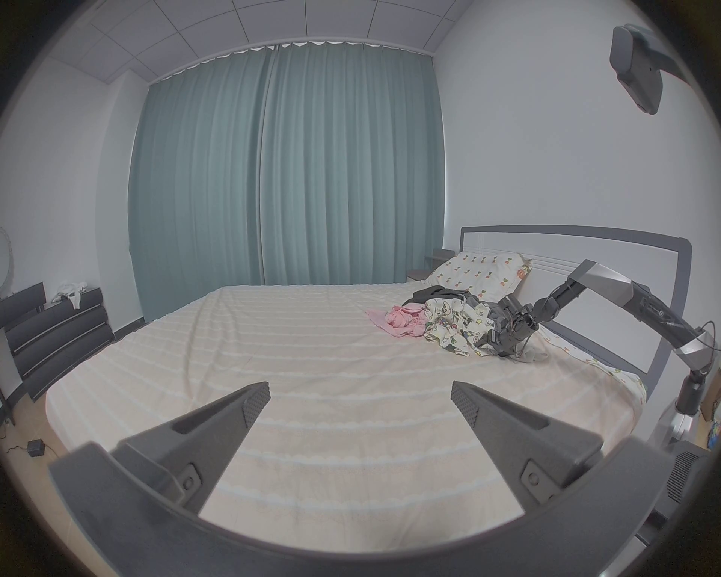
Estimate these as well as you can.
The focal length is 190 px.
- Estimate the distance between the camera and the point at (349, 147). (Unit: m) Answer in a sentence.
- The camera sees the point at (349, 147) at a depth of 1.45 meters.
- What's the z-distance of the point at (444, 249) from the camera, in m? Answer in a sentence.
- The scene depth at the point at (444, 249) is 1.70 meters.
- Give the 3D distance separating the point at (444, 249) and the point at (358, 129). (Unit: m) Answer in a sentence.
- The point at (444, 249) and the point at (358, 129) sit about 1.34 meters from each other.
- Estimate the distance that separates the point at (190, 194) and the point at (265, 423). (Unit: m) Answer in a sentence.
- Measured point to point, the point at (190, 194) and the point at (265, 423) are 2.04 meters apart.
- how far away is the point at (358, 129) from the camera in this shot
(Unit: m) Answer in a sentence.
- The camera is separated from the point at (358, 129) by 1.42 meters.
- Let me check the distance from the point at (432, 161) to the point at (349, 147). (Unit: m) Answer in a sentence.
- The straight-line distance between the point at (432, 161) and the point at (349, 147) is 0.81 meters.
